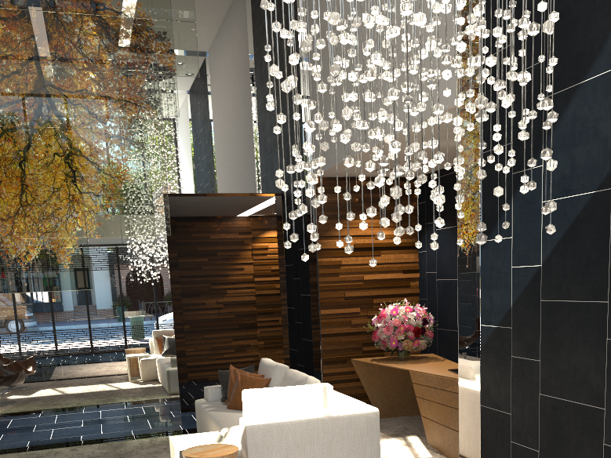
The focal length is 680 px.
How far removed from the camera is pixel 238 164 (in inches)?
362

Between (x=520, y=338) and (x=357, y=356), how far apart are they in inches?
157

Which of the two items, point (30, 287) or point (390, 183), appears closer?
point (390, 183)

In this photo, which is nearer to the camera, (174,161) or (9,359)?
(9,359)

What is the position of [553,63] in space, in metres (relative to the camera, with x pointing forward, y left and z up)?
(3.00, -1.02, 0.66)

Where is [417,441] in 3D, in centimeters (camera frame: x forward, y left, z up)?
(646, -112, -208)

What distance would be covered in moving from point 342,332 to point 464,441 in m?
3.33

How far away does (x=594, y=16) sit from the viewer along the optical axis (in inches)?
145

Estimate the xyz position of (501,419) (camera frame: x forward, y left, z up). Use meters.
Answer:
(4.29, -1.30, -1.22)

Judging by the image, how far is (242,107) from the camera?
927 centimetres

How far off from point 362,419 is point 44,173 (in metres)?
4.64

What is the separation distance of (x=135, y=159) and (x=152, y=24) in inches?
56.0

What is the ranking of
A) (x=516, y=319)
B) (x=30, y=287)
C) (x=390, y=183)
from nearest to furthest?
(x=390, y=183) < (x=516, y=319) < (x=30, y=287)

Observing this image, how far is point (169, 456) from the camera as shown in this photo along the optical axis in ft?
20.9

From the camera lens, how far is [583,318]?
361 cm

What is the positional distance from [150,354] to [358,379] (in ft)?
8.88

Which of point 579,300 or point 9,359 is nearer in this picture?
point 579,300

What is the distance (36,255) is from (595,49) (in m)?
5.89

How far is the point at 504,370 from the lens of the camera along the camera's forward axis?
4.28m

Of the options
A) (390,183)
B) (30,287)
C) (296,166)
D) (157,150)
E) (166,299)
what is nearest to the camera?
(296,166)

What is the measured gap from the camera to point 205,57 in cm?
918

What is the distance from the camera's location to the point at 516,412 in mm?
4136

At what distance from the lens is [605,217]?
3.51m
